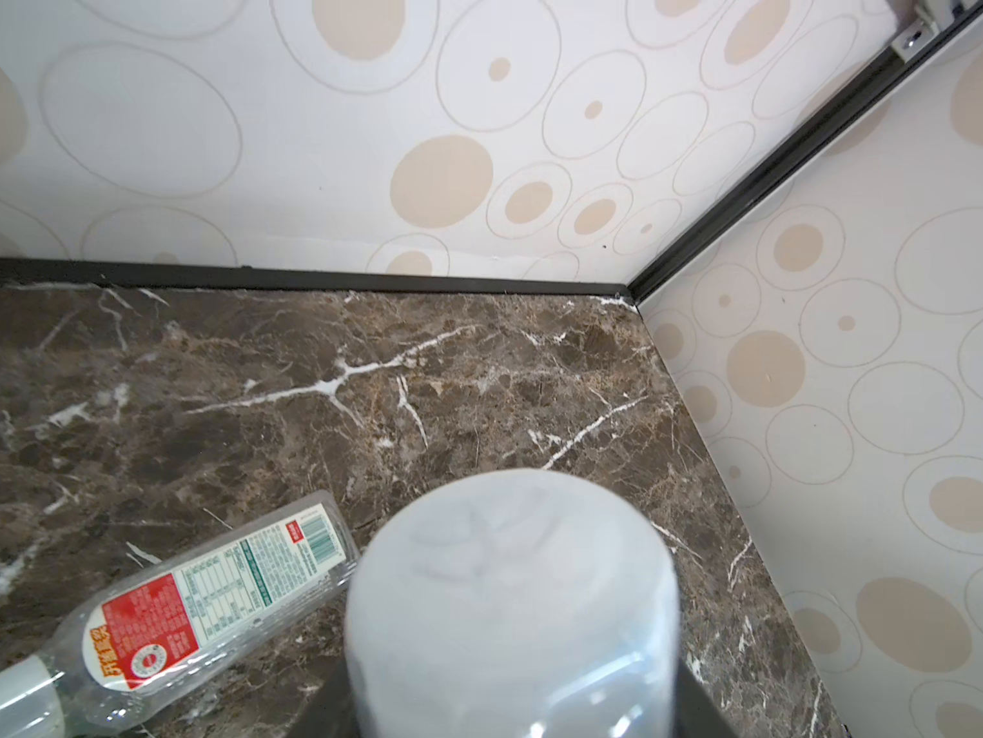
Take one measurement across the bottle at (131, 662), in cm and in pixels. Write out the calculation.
Actual size ≈ 6.1 cm
Opposite edges: (90, 599), (161, 709)
Size in the image = √((161 − 90)² + (709 − 599)²) = 131 px
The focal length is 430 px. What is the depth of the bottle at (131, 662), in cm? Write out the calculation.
Distance = focal length × actual size ÷ size in the image = 430 × 6.1 ÷ 131 = 20.0 cm
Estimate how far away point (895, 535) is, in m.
0.53
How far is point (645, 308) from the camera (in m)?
0.77
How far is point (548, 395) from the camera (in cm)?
51.0
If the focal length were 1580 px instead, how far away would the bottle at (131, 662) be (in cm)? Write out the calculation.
Distance = focal length × actual size ÷ size in the image = 1580 × 6.1 ÷ 131 = 73.6 cm
